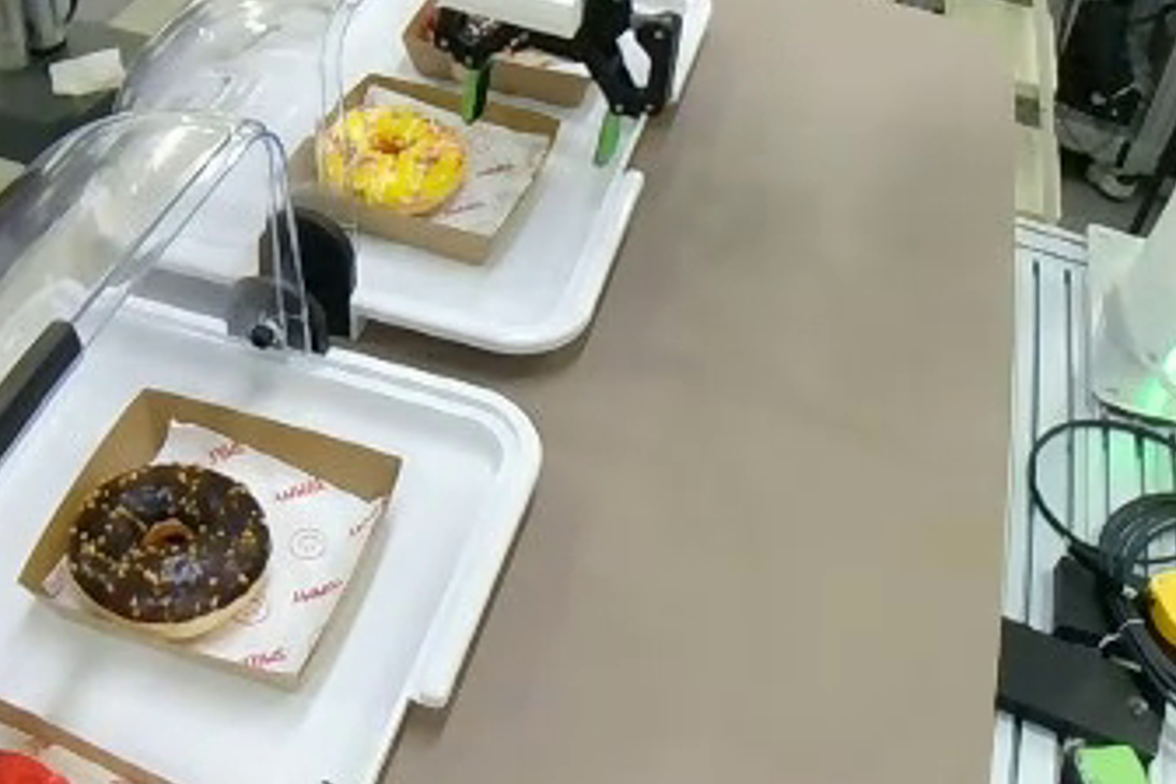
How wide does the hand have to open to take the yellow sprinkled donut located at column 386, row 159?
A: 126 mm B: 179 mm C: 254 mm D: 89 mm
D: 89 mm
